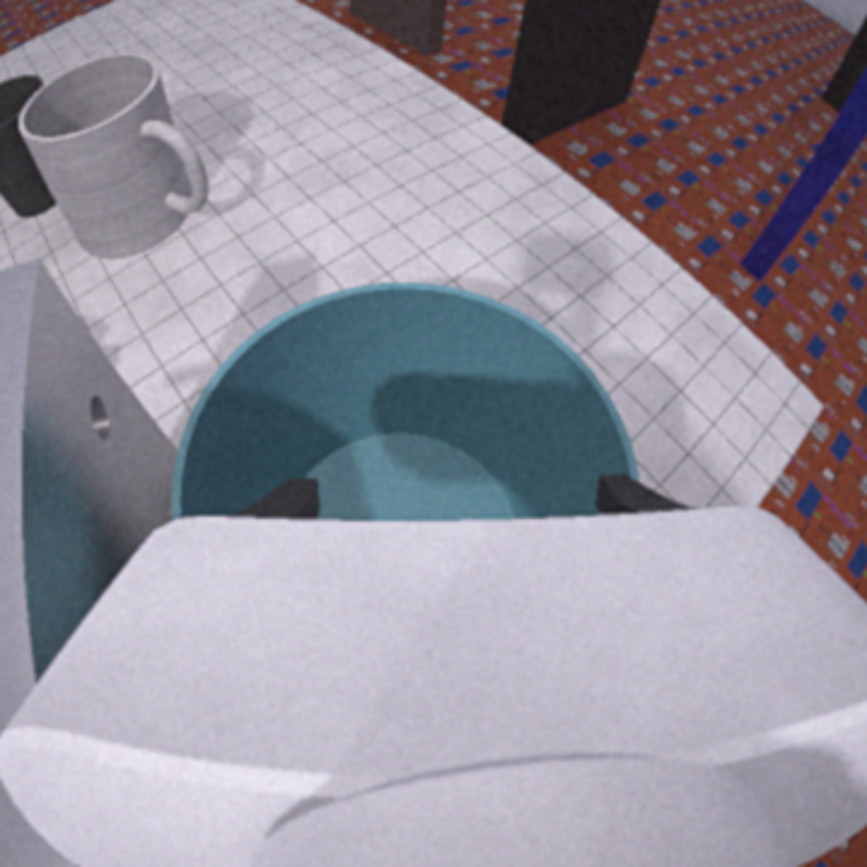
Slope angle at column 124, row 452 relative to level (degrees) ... 90
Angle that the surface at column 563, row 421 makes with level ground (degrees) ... 82
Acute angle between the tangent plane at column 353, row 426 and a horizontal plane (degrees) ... 73
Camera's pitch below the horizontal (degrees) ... 66
